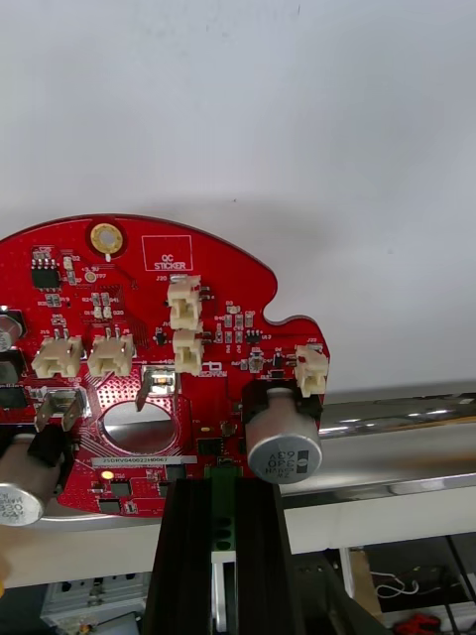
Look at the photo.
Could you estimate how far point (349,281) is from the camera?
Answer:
136 mm
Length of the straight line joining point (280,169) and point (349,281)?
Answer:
47 mm
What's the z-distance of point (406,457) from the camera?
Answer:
163 mm
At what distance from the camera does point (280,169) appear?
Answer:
113 mm
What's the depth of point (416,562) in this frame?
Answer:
1799 mm
